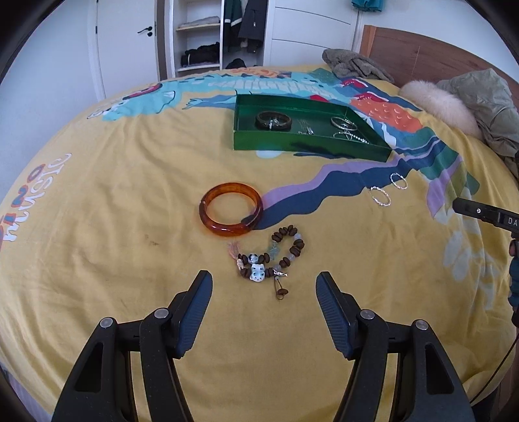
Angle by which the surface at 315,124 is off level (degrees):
1 deg
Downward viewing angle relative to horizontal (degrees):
50 deg
